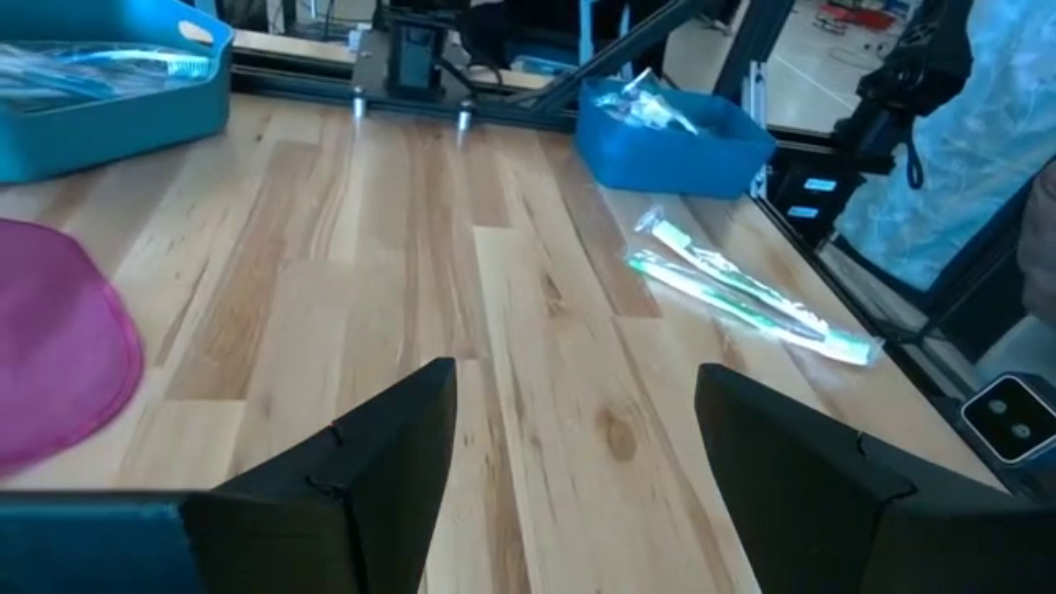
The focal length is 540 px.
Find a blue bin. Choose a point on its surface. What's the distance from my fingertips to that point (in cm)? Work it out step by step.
Where the fingertips would meet: at (580, 394), depth ≈ 11.0 cm
Blue bin: at (644, 159), depth ≈ 51.2 cm
Forward = object depth − fingertip depth = 51.2 − 11.0 = 40.2 cm
Right of the fingertips ≈ 9.8 cm
Down from the fingertips ≈ -15.5 cm
Distance = √(forward² + right² + down²) = √(40.2² + 9.8² + (-15.5)²) = 44.2 cm
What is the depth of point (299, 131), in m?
0.49
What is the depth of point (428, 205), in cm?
44.2
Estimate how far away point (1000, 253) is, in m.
1.79
